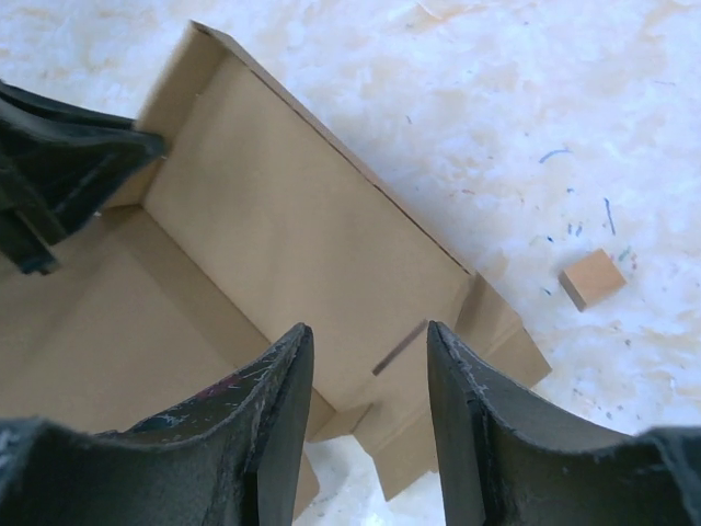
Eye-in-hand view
> How far off is the point at (421, 152) from whoever took this picture? Tell me briefly.
33.4 centimeters or so.
> How much more remote from the camera is the point at (135, 63) than the point at (462, 458)? Tell me briefly.
35.6 centimeters, approximately.
> Straight-line distance, the point at (634, 133) to the point at (426, 426)? Answer in a sentence.
It's about 22.7 centimeters.
> Figure out whether the point at (89, 83) or the point at (426, 426) is nearer the camera. Answer in a sentence.
The point at (426, 426) is closer.
> what depth is the point at (230, 385) at
Tell me briefly.
Approximately 9.5 centimeters.
> What's the distance between the point at (89, 83) and the point at (135, 63)? Tell me briefly.
roughly 5.0 centimeters
> Can you measure the point at (230, 385) to the point at (462, 458)? Answer in a sentence.
They're about 4.7 centimeters apart.
